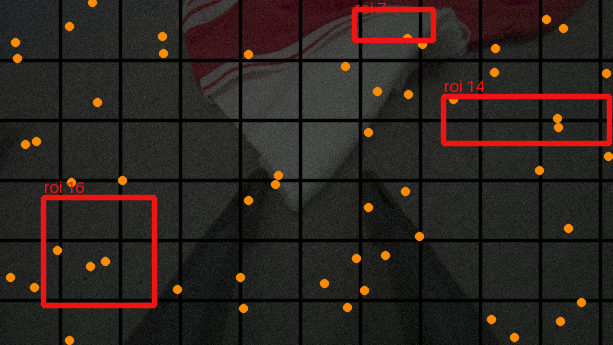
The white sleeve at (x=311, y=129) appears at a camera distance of 10 cm.
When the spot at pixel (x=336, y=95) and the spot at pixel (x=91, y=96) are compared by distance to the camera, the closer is the spot at pixel (x=336, y=95).
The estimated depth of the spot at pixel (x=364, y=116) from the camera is 10 cm.
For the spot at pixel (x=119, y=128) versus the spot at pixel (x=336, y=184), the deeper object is the spot at pixel (x=119, y=128).
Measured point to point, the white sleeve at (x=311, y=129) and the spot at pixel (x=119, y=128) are 11 cm apart.
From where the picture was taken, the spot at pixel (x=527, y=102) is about 13 cm away.
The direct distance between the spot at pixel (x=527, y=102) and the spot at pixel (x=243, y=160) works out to 16 cm.
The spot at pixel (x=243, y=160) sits 11 cm from the camera.
